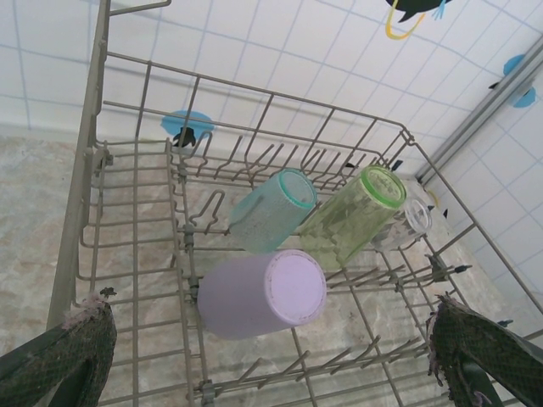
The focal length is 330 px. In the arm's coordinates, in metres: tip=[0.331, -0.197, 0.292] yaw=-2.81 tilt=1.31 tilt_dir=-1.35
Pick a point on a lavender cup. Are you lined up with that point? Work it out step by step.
Lavender cup: pixel (263, 297)
Where the gripper would land if lowered straight down: below the image
Offset right in the image: about 0.046 m
Offset up in the image: about 0.091 m
Image right, in the arm's axes = (cos(yaw), sin(yaw)) = (cos(-2.81), sin(-2.81)) = (-0.946, -0.326)
Image up, in the arm's axes = (-sin(yaw), cos(yaw)) = (0.326, -0.946)
Move = offset right * image right + offset up * image up = 0.046 * (-0.946, -0.326) + 0.091 * (0.326, -0.946) = (-0.014, -0.101) m
New position = tip + move = (0.331, -0.197) + (-0.014, -0.101) = (0.317, -0.298) m
Length of the move = sqrt((-0.014)^2 + (-0.101)^2) = 0.102 m
Lined up (within 0.02 m)? 0.102 >= 0.02, so no
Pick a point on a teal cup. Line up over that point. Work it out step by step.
Teal cup: pixel (271, 211)
Where the gripper would land if lowered straight down: below the image
Offset right in the image: about 0.067 m
Offset up in the image: about 0.221 m
Image right, in the arm's axes = (cos(yaw), sin(yaw)) = (cos(-2.81), sin(-2.81)) = (-0.946, -0.326)
Image up, in the arm's axes = (-sin(yaw), cos(yaw)) = (0.326, -0.946)
Move = offset right * image right + offset up * image up = 0.067 * (-0.946, -0.326) + 0.221 * (0.326, -0.946) = (0.009, -0.231) m
New position = tip + move = (0.331, -0.197) + (0.009, -0.231) = (0.340, -0.428) m
Length of the move = sqrt(0.009^2 + (-0.231)^2) = 0.231 m
Lined up before moving (within 0.02 m)? 0.231 >= 0.02, so no
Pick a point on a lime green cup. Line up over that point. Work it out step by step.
Lime green cup: pixel (356, 207)
Where the gripper would land if lowered straight down: below the image
Offset right in the image: about 0.161 m
Offset up in the image: about 0.235 m
Image right, in the arm's axes = (cos(yaw), sin(yaw)) = (cos(-2.81), sin(-2.81)) = (-0.946, -0.326)
Image up, in the arm's axes = (-sin(yaw), cos(yaw)) = (0.326, -0.946)
Move = offset right * image right + offset up * image up = 0.161 * (-0.946, -0.326) + 0.235 * (0.326, -0.946) = (-0.076, -0.275) m
New position = tip + move = (0.331, -0.197) + (-0.076, -0.275) = (0.255, -0.472) m
Length of the move = sqrt((-0.076)^2 + (-0.275)^2) = 0.285 m
Lined up before moving (within 0.02 m)? 0.285 >= 0.02, so no
